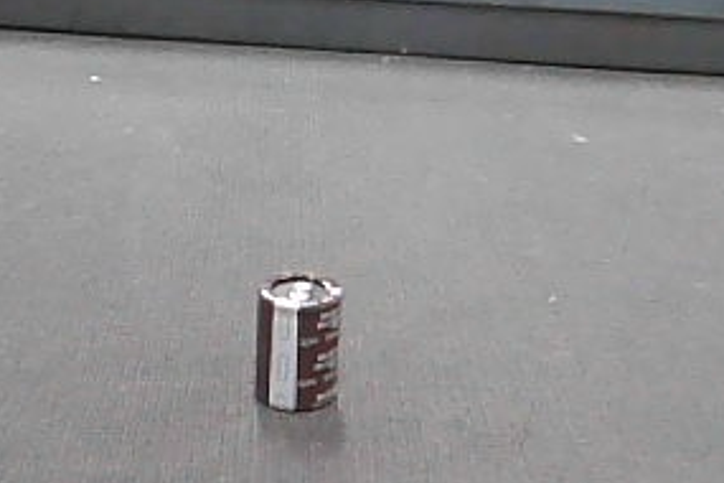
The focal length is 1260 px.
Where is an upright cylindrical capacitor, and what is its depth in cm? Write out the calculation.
Position in the image: (298, 346)
Opposite edges: (298, 275), (298, 410)
Span in pixels = 410 - 275 = 135 px
Physical span ~ 4.7 cm
Depth = focal length * physical span / span in pixels = 1260 * 4.7 / 135 = 43.9 cm
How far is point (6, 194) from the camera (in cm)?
61.2
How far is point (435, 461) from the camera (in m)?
0.418
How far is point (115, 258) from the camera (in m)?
0.552
